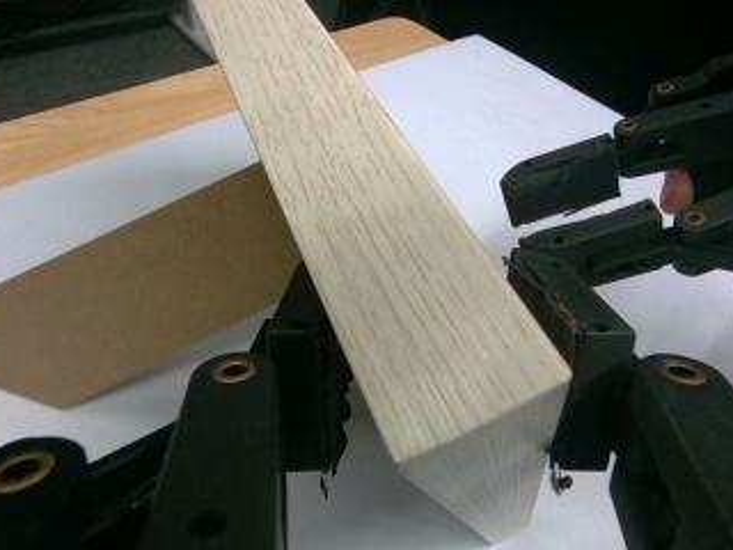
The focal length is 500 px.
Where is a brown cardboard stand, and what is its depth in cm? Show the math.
Pixel: (113, 299)
Edge pixels: (99, 236), (159, 365)
Size in pixels = sqrt((159 - 99)^2 + (365 - 236)^2) = 142 px
Physical size: about 6.0 cm
Depth = focal length * physical size / size in pixels = 500 * 6.0 / 142 = 21.1 cm
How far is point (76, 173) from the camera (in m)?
0.32
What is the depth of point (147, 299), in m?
0.21
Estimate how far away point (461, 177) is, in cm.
37.5
